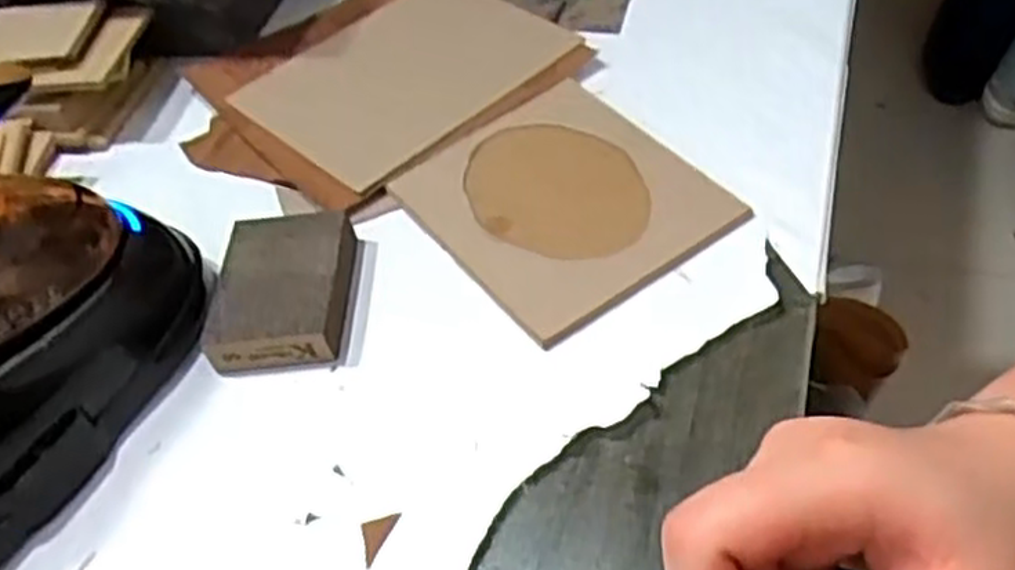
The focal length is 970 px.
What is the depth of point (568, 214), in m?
0.579
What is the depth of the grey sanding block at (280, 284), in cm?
55.4
